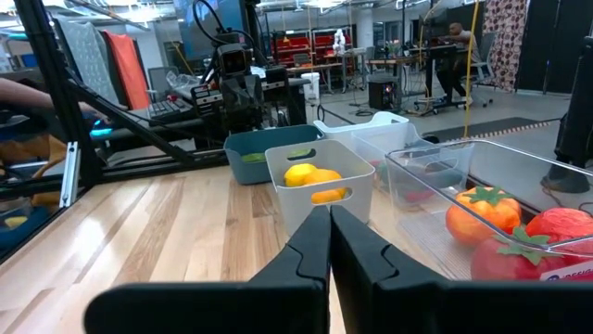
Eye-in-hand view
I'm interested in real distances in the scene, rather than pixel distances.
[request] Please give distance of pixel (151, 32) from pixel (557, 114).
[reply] Close to 5.19 meters.
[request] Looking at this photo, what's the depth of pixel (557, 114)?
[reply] About 3.67 meters.
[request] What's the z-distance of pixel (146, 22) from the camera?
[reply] The camera is 3.76 meters from pixel (146, 22).
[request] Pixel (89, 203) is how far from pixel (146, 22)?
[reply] About 3.95 meters apart.
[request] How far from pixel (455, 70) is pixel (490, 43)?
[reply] 1.12 meters
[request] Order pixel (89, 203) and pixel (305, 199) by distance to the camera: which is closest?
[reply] It's pixel (305, 199).
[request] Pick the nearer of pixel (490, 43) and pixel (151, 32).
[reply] Pixel (151, 32), I think.
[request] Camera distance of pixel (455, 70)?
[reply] The camera is 4.17 meters from pixel (455, 70).
